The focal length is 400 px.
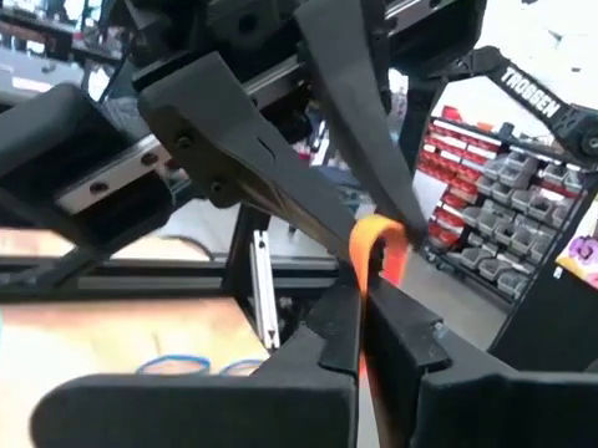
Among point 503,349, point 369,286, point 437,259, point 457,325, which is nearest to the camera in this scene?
point 369,286

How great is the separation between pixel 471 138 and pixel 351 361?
384.5 cm

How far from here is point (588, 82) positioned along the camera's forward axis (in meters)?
3.52

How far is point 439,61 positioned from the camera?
177 millimetres

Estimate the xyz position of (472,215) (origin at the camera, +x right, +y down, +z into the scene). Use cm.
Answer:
(149.7, -6.9, 339.2)

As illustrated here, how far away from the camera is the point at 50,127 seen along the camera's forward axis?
0.410 ft

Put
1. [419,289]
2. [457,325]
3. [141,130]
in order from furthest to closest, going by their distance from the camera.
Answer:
1. [419,289]
2. [457,325]
3. [141,130]

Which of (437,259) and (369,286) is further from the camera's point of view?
(437,259)

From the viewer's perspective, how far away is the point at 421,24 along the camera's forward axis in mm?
176

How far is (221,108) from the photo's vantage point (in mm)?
121

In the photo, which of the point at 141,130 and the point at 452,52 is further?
the point at 452,52

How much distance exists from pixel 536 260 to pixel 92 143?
3.33m

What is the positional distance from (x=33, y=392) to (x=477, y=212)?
3.49 m

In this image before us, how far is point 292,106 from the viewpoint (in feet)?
0.54

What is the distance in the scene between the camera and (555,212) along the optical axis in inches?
110.90

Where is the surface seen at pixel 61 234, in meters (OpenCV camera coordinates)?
(-0.085, 0.004, 0.148)

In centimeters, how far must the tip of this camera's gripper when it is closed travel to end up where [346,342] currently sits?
4.2

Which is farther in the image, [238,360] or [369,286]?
[238,360]

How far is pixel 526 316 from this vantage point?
201.4 centimetres

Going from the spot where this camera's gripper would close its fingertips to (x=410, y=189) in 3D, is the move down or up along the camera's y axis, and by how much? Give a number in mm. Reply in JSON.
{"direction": "up", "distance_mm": 29}

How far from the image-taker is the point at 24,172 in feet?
0.44

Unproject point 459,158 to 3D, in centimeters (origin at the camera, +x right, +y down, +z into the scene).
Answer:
(144.9, -59.1, 357.6)

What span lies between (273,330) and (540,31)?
468.9cm

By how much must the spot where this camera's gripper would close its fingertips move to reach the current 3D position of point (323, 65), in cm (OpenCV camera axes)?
(-0.9, -6.8, 1.4)

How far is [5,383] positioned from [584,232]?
2140 mm

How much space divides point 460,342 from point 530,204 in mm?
3381

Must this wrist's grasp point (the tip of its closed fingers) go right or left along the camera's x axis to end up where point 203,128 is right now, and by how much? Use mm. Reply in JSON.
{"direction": "left", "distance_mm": 44}
